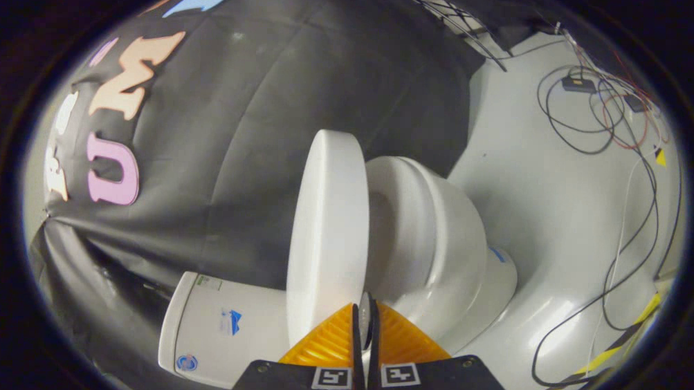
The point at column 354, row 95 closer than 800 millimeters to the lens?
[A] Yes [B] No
[A]
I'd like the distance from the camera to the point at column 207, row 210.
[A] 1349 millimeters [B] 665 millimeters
[B]
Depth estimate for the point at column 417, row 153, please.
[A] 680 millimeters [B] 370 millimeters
[A]
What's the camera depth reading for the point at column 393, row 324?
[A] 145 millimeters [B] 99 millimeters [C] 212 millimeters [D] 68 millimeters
[B]
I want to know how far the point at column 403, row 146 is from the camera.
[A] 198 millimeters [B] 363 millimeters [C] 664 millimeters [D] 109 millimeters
[C]
